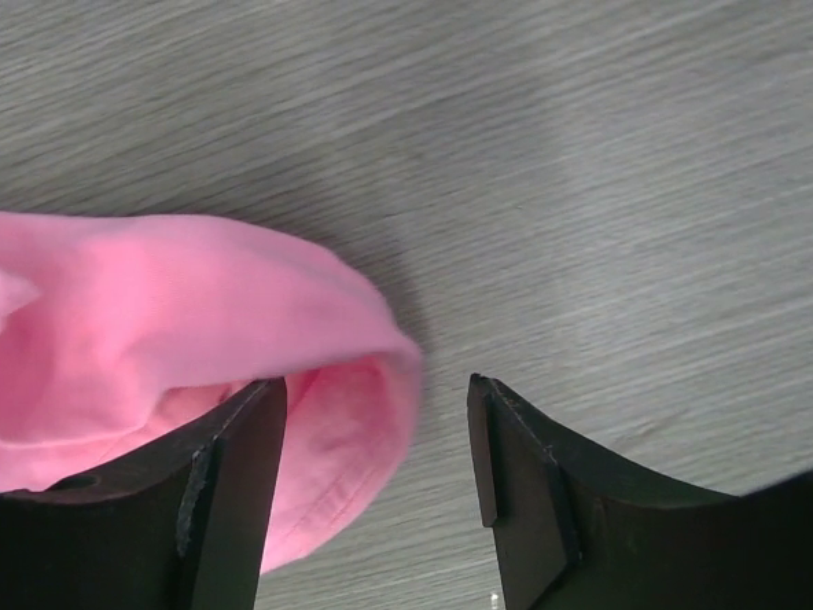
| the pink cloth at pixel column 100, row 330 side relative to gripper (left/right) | left |
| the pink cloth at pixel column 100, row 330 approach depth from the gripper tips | 0.021 metres |
